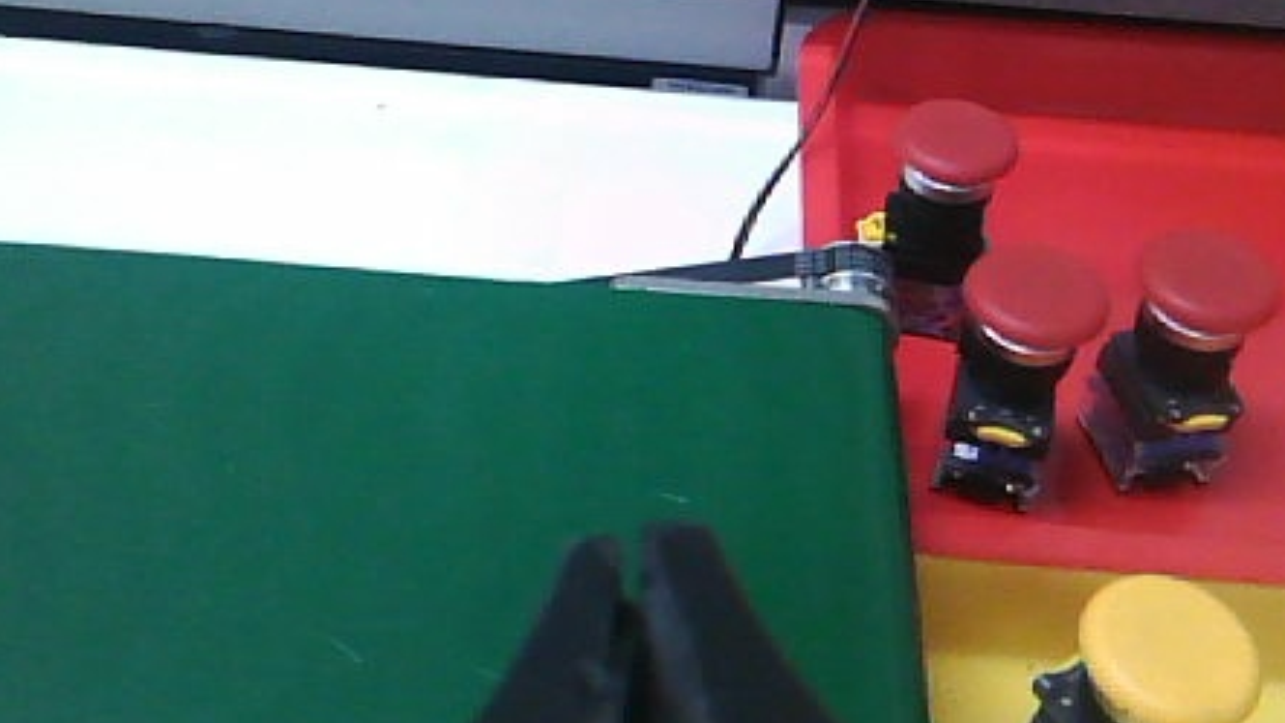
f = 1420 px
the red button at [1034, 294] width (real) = 3.8cm
